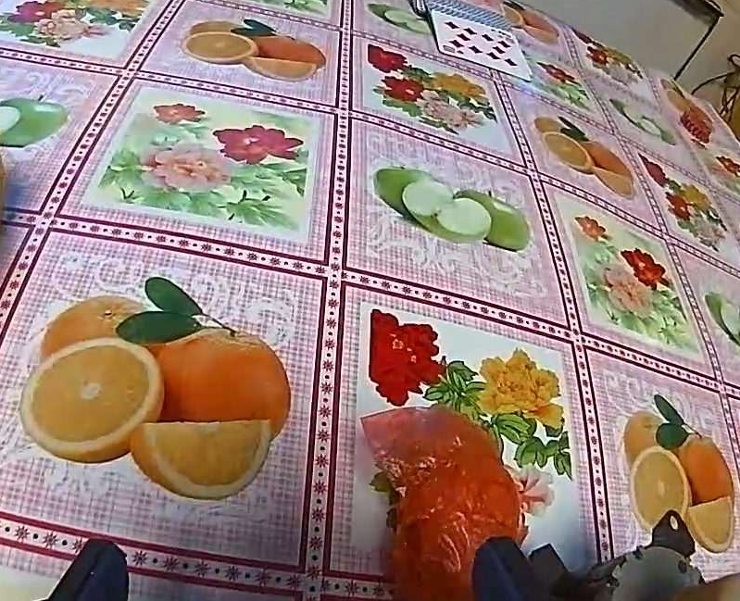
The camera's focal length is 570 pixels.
Tell me the distance between the camera and pixel <690, 349>. In millimeters, please.

From the lens, pixel <690, 349> is about 307 mm away.

Compute the depth of pixel <393, 234> in camera coordinates. In millimeters, please.

The camera sees pixel <393, 234> at a depth of 264 mm.

Which is nearer to the camera, would you say: pixel <33, 589> or pixel <206, 523>?

From the camera's viewpoint, the closer of pixel <33, 589> and pixel <206, 523> is pixel <33, 589>.

Measure the straight-line distance from pixel <579, 107> to pixel <398, 465>. In millimeters, please.

Measured in 3D, the distance from pixel <579, 107> to pixel <398, 465> is 410 mm.

Do you think pixel <97, 22> or pixel <579, 107> is closer to the camera?

When pixel <97, 22> and pixel <579, 107> are compared by distance to the camera, the closer is pixel <97, 22>.

Can you estimate how far pixel <206, 523> is from pixel <33, 589> in millimeters?

The distance of pixel <33, 589> from pixel <206, 523> is about 58 mm.

What is the true 3D distance from pixel <690, 349> to pixel <97, 22> in millimeters?

The 3D distance between pixel <690, 349> and pixel <97, 22> comes to 416 mm.

Give me the range from the camera to pixel <398, 465>. In millimeters, please.

The depth of pixel <398, 465> is 161 mm.

